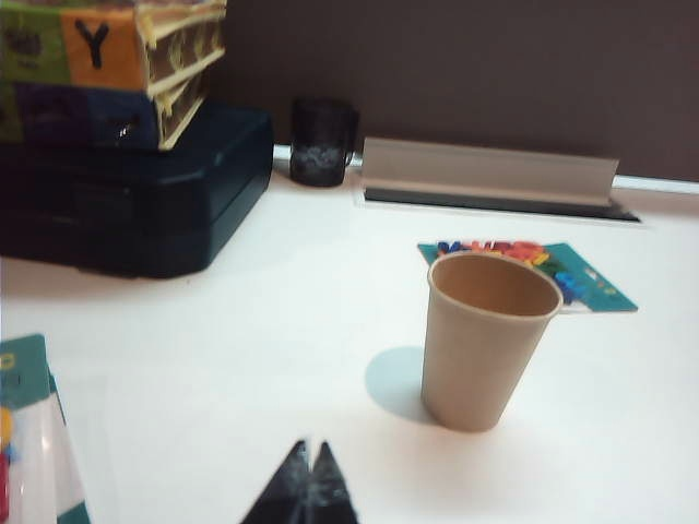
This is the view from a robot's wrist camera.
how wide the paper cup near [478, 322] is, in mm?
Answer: 62 mm.
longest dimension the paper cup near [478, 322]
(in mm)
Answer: 110 mm.
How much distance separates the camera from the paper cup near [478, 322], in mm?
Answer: 261 mm.
